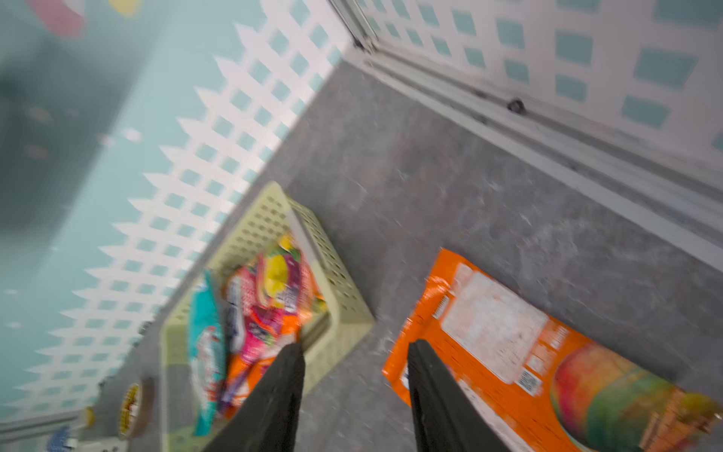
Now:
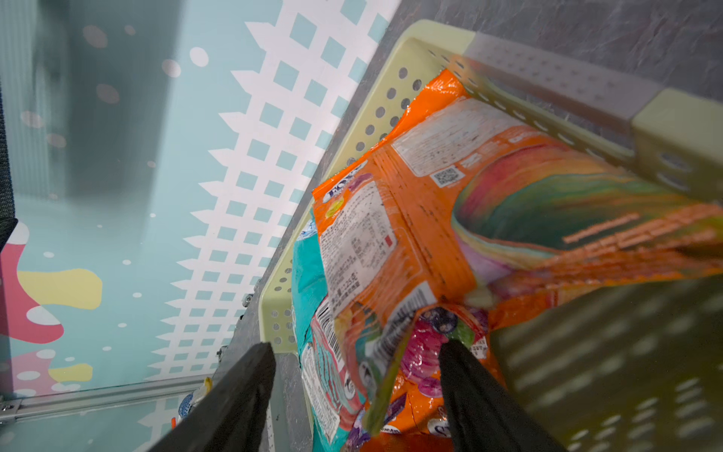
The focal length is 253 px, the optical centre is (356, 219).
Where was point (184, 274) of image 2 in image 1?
[78, 303]
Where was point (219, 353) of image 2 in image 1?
[102, 384]
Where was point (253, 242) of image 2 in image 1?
[159, 274]
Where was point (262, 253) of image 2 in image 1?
[166, 283]
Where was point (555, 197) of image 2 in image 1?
moved
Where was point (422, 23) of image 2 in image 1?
[277, 184]
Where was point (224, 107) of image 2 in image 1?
[148, 169]
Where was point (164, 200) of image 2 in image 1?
[72, 236]
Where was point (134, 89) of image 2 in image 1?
[65, 151]
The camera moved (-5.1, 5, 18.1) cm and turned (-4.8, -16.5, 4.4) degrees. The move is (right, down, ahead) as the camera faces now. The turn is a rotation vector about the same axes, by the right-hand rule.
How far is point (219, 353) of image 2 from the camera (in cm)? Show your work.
Match in image 1: (102, 384)
Lens distortion: small, but non-square pixels can throw off triangulation
Estimated depth ≈ 71.2 cm
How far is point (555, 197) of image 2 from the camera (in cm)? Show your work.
Match in image 1: it moved, so can't triangulate
Estimated depth ≈ 8.1 cm
